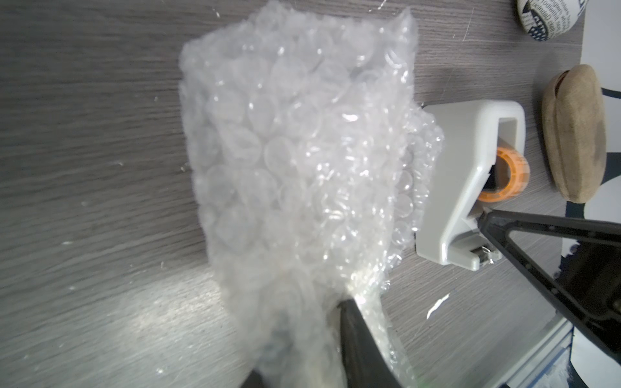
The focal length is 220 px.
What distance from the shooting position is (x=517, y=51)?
203 mm

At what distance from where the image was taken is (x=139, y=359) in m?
0.108

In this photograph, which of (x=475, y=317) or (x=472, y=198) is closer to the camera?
(x=472, y=198)

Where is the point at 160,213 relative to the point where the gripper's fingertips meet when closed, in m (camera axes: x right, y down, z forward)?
(-0.073, -0.039, 0.008)

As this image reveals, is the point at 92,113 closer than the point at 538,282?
Yes

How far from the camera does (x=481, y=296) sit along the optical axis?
0.236 meters

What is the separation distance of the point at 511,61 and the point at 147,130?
291 mm

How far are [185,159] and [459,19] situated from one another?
0.213 m

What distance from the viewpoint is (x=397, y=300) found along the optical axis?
0.596ft

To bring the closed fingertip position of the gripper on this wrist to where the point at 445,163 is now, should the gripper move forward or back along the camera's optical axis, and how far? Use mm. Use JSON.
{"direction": "forward", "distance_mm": 45}

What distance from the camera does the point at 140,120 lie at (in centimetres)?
9.5

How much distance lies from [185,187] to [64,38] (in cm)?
6.6

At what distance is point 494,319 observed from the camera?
0.255 m

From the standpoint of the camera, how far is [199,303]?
0.383 feet

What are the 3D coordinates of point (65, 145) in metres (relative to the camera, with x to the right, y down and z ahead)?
(-0.099, -0.016, 0.087)

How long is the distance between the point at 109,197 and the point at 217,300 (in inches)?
2.77

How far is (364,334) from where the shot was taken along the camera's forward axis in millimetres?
71

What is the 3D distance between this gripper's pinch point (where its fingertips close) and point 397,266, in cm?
10.6

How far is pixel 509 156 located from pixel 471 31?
10.8 cm

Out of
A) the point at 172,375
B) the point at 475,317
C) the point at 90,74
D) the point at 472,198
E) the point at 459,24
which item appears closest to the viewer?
the point at 90,74

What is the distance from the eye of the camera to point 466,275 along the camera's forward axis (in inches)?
8.62

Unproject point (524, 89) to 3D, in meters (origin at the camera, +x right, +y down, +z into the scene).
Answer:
(0.212, -0.093, 0.216)

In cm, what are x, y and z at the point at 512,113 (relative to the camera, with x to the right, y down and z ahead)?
(12.0, -4.2, 13.0)

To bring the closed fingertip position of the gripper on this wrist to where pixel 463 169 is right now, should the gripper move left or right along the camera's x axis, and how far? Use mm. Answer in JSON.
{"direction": "right", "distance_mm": 93}

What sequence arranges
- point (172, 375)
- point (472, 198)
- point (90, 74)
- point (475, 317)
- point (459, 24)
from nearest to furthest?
point (90, 74)
point (172, 375)
point (472, 198)
point (459, 24)
point (475, 317)

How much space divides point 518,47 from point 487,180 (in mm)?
157

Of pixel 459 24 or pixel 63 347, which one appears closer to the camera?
pixel 63 347
